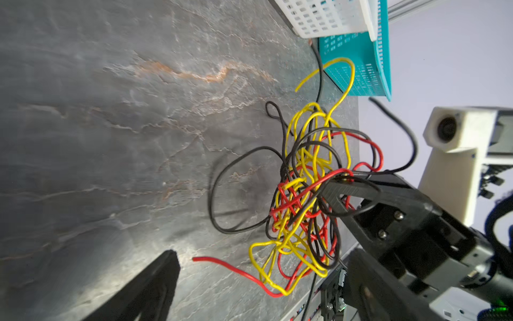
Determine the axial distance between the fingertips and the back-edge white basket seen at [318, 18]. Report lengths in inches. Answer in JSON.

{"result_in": 9.3}

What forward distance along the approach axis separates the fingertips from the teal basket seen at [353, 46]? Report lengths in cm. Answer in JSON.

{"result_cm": 29.6}

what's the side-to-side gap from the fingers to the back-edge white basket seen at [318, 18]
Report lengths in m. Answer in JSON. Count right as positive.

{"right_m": 0.083}

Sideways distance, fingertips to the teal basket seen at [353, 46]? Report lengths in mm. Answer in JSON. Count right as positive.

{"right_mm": 166}

